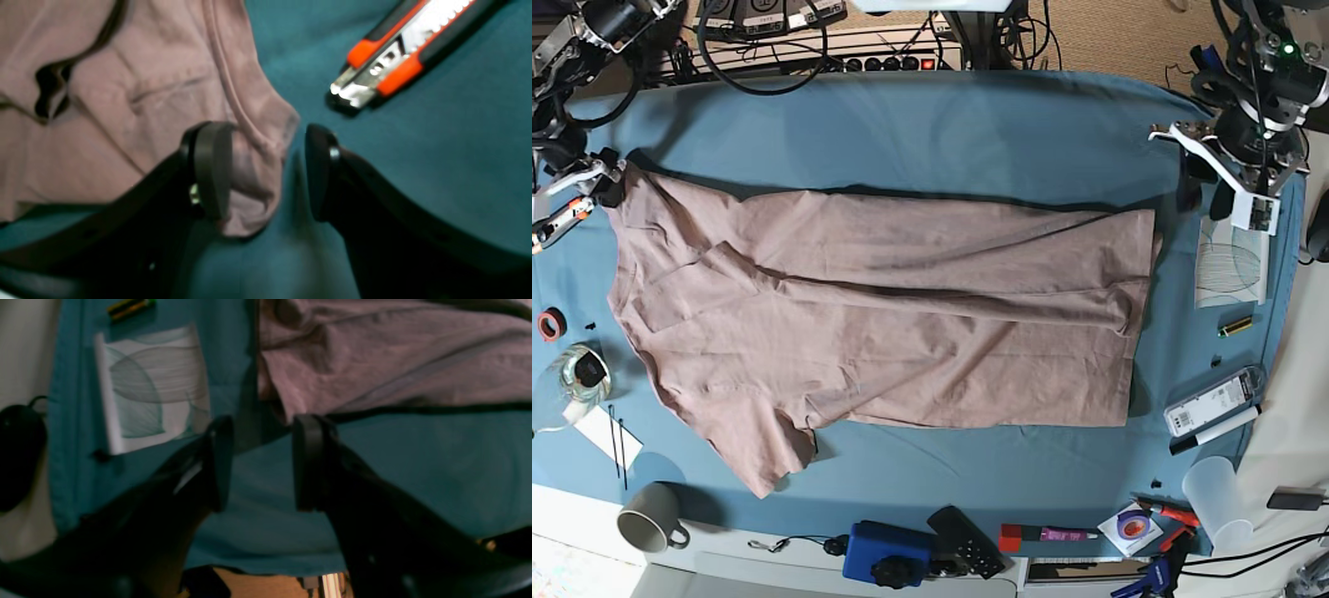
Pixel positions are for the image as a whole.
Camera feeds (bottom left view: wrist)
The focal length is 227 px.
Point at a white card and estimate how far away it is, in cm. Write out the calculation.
Position in the image: (155, 388)
Edge pixels: (146, 335), (162, 443)
Size in pixels = √((162 − 146)² + (443 − 335)²) = 109 px
Actual size ≈ 12.2 cm
Depth = focal length × actual size / size in pixels = 227 × 12.2 / 109 = 25.4 cm
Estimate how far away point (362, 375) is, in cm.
23.3
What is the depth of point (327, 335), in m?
0.24
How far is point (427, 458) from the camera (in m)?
0.23
